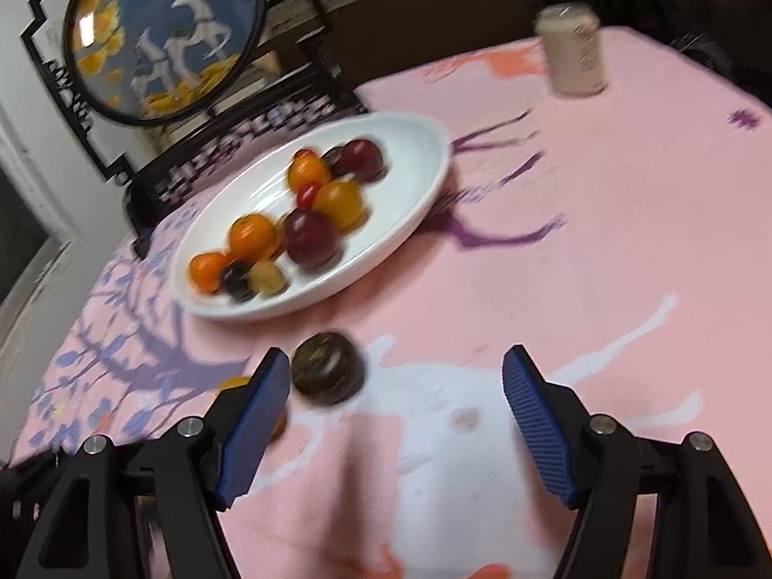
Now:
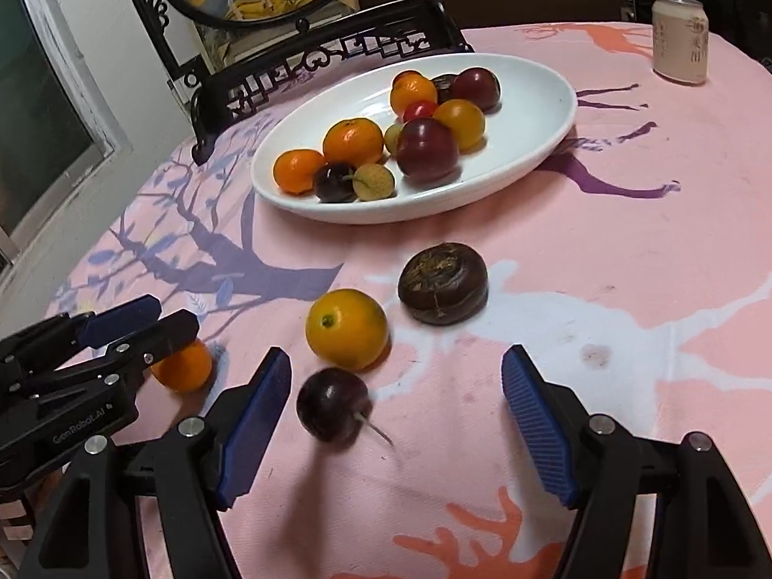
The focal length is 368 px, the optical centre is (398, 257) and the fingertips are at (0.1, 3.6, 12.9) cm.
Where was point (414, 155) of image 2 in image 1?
[296, 247]
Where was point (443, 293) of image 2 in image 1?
[318, 380]
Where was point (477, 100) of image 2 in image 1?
[362, 171]
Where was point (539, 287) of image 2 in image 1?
[413, 358]
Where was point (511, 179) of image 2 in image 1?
[387, 252]
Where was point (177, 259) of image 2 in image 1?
[127, 360]
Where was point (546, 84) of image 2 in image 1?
[425, 139]
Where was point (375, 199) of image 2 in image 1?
[268, 295]
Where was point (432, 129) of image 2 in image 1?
[310, 220]
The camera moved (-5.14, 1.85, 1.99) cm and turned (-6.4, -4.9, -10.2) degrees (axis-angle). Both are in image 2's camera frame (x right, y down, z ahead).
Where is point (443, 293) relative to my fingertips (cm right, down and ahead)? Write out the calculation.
Match in image 1: (318, 380)
Lens distortion: small
Corrected for the turn = (318, 380) rotated by (6.4, 4.9, 10.2) degrees = (336, 322)
Parallax in x = 336 - 443 = -107 px
Pixels from centre = 336 - 398 = -62 px
Depth = (focal length · move right - pixels from centre · move ahead) / parallax = (368 · (-5.14) - (-62) · 1.99) / (-107) = (-1891.52 - (-123.38)) / (-107) = -1768.14 / (-107) = 16.5 cm
Right of the camera = (x - centre x) · depth / focal length = (443 - 398) · 16.5 / 368 = 2.0 cm
Down from the camera = (y - centre y) · depth / focal length = (293 - 257) · 16.5 / 368 = 1.6 cm
From the fingertips = (right, down, depth) - fingertips = (2.0, 1.6, 16.5) - (0.1, 3.6, 12.9) = (1.9, -2.0, 3.6) cm
Between the fingers? no
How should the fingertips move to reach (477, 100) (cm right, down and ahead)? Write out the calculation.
Match in image 1: (362, 171)
Lens distortion: too large to triangulate
Estimated depth ≈ 27.0 cm
Right of the camera ≈ 6.3 cm
Down from the camera ≈ -12.5 cm
From the fingertips = (right, down, depth) - fingertips = (6.3, -12.5, 27.0) - (0.1, 3.6, 12.9) = (6.2, -16.1, 14.1) cm
Between the fingers? no
